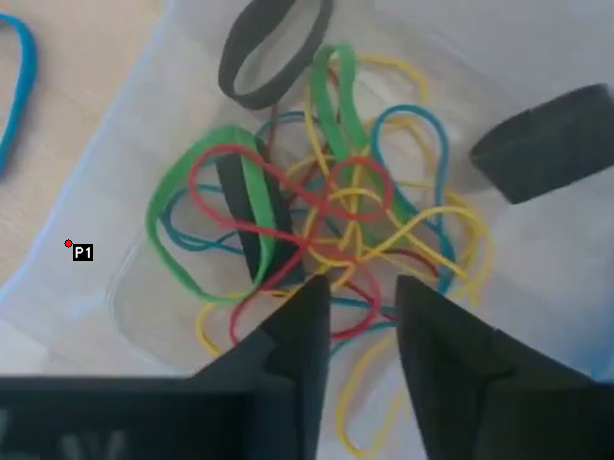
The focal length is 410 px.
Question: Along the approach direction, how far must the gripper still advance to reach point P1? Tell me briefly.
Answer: 6.3 cm along the approach axis.

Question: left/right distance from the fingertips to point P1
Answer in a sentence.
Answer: That's 11.8 cm to the left.

